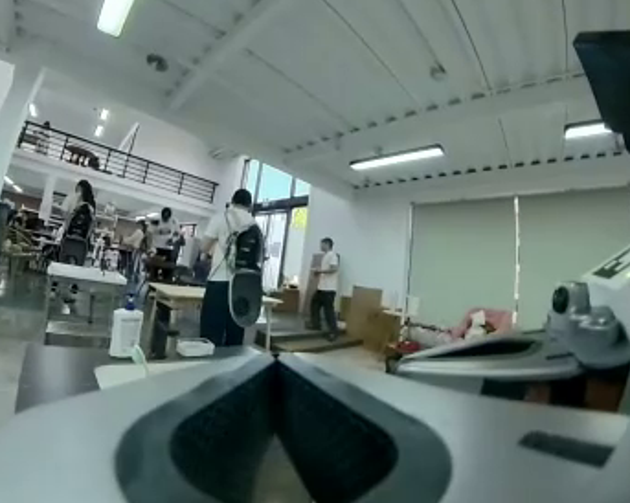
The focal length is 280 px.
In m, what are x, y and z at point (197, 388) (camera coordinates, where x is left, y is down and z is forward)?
(0.035, 0.043, 0.077)

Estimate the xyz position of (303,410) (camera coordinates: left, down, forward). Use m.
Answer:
(0.003, 0.055, 0.091)

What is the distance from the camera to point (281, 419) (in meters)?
0.103

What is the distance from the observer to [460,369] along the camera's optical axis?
0.133m

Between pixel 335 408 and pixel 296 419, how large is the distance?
26 millimetres

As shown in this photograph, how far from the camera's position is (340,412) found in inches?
2.97

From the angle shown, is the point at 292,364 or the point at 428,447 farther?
the point at 292,364

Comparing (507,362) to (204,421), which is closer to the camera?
(204,421)

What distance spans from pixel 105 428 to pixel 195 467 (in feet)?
0.083

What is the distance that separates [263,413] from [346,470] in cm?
3.9

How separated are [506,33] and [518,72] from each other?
428 mm

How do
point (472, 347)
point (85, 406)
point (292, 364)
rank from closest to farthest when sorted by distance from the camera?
1. point (85, 406)
2. point (292, 364)
3. point (472, 347)

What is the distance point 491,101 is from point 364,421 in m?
2.733

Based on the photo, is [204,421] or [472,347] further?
[472,347]

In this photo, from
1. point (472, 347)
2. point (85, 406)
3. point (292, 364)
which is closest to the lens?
point (85, 406)

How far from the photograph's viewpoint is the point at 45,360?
19.29 inches

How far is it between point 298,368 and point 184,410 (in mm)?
44

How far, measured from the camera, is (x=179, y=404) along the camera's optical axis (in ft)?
0.220

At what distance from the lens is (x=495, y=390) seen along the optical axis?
0.122 meters

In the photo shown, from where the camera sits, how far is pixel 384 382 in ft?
0.289

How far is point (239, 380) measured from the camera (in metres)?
0.085

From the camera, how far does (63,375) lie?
1.555ft

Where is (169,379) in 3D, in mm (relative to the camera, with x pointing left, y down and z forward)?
(47, 44, 81)
